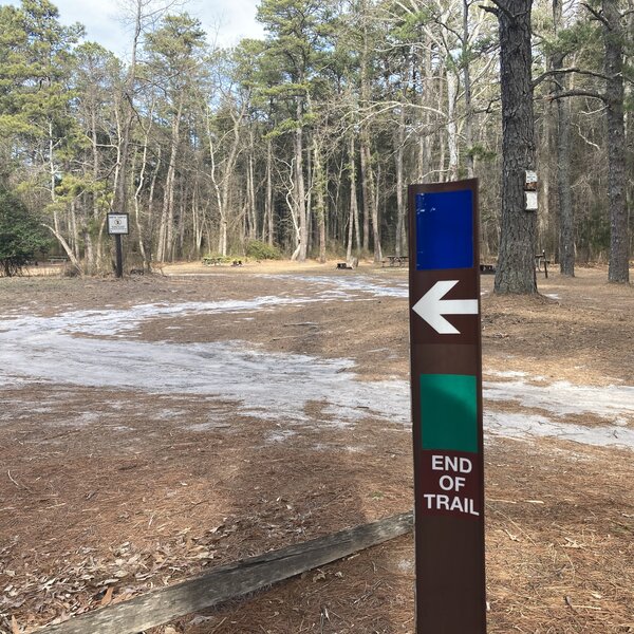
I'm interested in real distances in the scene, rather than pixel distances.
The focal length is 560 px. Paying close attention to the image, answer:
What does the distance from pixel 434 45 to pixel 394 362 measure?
2482cm

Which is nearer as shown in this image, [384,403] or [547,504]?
[547,504]

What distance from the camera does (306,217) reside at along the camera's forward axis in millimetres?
45719

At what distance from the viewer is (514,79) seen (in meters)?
9.44

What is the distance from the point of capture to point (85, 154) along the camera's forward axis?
118 feet

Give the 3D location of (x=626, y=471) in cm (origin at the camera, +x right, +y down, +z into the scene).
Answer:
(197, 99, 359)

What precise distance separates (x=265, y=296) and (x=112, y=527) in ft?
45.0

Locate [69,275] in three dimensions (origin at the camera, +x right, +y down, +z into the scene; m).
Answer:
(-11.00, -1.85, 24.94)

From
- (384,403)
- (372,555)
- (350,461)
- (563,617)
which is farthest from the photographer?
(384,403)

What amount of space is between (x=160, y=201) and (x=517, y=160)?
44.8 m

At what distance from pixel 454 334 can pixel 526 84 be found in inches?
362

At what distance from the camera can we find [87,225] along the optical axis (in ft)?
88.3

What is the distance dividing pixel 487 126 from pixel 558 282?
1545 centimetres

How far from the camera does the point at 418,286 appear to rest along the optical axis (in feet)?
5.73

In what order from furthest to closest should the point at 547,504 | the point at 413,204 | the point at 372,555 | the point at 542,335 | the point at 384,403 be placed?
the point at 542,335, the point at 384,403, the point at 547,504, the point at 372,555, the point at 413,204

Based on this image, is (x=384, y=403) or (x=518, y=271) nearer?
(x=384, y=403)

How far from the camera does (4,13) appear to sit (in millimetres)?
31797

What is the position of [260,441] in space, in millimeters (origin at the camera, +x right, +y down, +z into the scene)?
(-420, 923, 4176)

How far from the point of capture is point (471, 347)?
1670mm

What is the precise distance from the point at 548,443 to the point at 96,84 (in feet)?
99.4

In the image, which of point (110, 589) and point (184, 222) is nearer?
point (110, 589)

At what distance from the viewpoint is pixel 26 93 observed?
3036 cm

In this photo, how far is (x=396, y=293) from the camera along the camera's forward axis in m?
15.6
